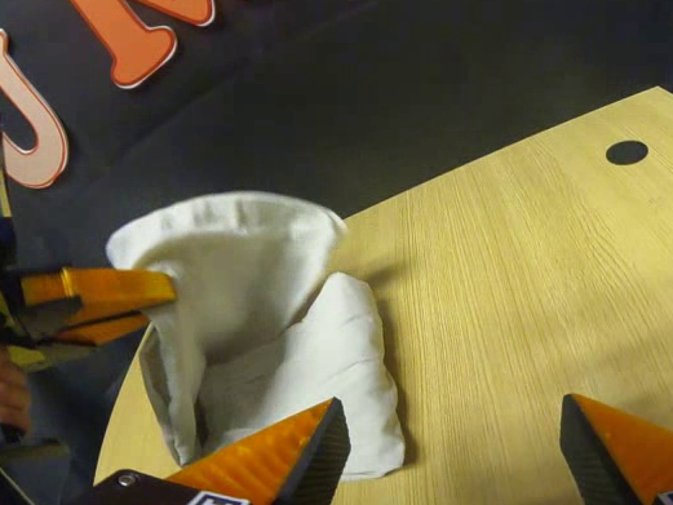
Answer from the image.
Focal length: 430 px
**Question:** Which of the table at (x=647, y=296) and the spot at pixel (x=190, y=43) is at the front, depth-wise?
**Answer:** table at (x=647, y=296)

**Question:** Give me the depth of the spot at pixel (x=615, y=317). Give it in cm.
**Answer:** 27.9

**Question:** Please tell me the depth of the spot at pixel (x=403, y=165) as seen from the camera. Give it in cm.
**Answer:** 57.2

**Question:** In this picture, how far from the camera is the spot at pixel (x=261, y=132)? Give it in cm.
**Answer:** 53.5

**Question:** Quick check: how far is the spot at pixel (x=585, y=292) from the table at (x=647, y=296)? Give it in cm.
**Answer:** 5.8

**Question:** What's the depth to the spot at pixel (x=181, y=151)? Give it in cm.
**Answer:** 56.5

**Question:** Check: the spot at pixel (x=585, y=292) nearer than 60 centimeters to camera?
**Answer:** Yes

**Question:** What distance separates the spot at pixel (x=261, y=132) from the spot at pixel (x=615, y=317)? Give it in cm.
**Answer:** 48.5

